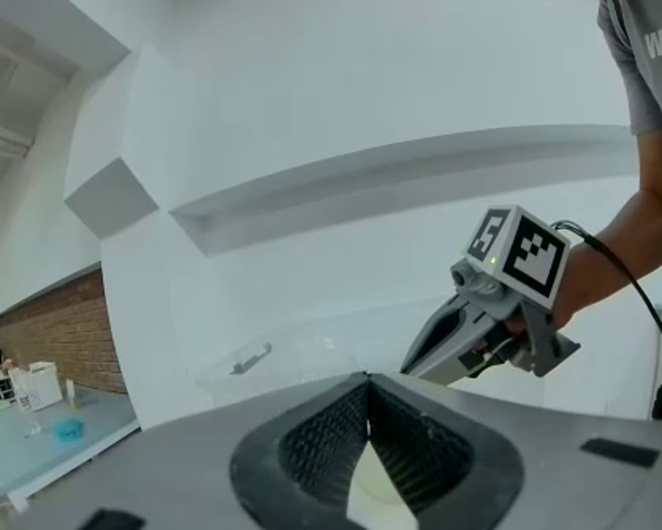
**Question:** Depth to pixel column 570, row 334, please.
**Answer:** 568 mm

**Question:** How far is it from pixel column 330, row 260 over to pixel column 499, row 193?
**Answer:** 604 mm

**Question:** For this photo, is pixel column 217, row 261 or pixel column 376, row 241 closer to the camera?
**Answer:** pixel column 376, row 241

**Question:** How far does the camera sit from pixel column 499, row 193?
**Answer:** 641 mm

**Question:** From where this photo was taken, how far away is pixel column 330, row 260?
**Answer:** 767 mm

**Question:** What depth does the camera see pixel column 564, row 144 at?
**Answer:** 562 mm

